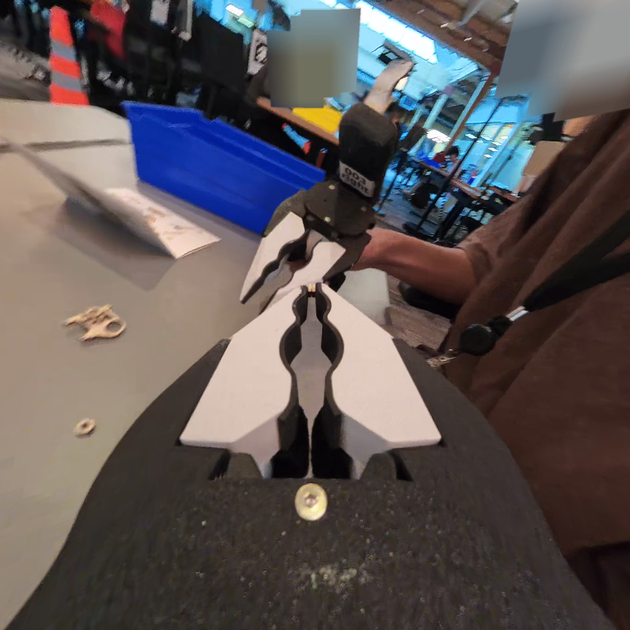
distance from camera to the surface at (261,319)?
That's 10.8cm.

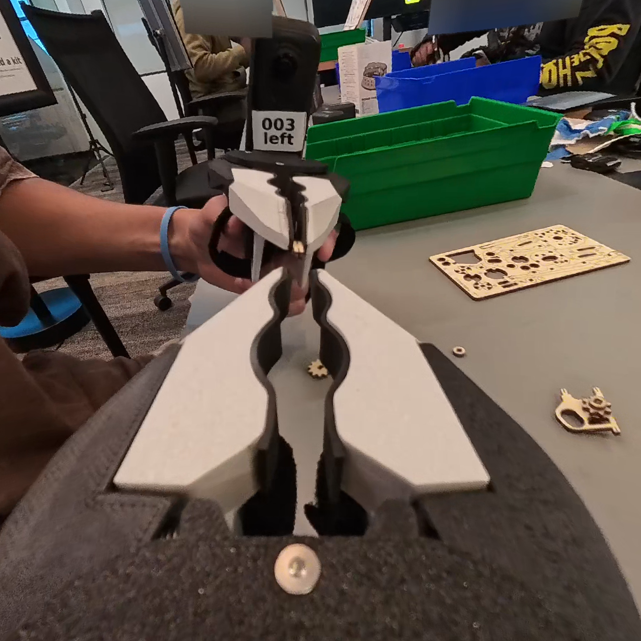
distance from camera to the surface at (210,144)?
That's 159.8cm.

